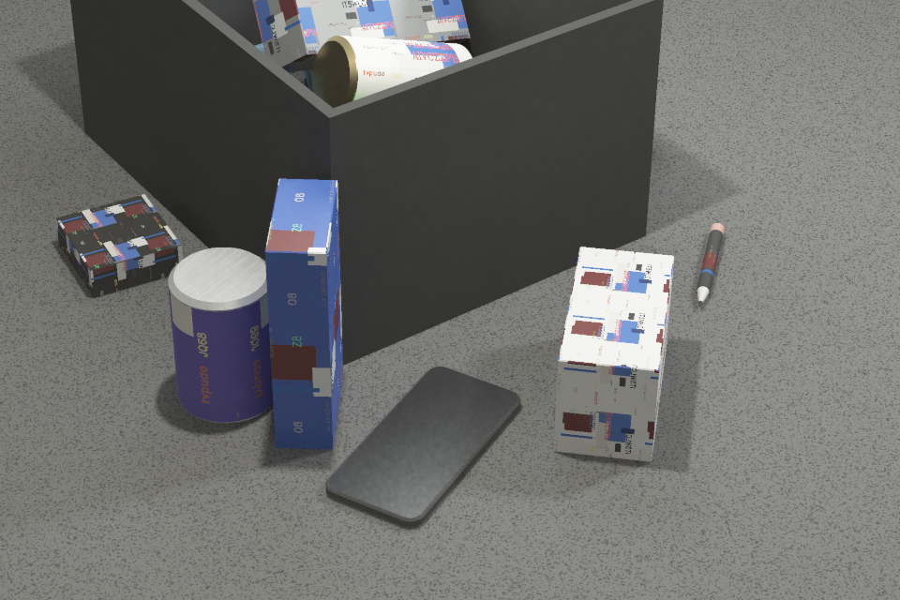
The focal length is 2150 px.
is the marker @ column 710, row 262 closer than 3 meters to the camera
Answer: yes
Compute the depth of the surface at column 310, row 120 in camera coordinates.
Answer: 1.51 meters
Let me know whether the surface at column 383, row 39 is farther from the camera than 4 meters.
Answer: no
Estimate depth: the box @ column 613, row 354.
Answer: 1.49 meters
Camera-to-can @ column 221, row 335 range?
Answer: 1.51 meters
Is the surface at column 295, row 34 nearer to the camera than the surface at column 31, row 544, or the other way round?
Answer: the surface at column 31, row 544
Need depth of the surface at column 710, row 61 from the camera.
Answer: 1.98 meters
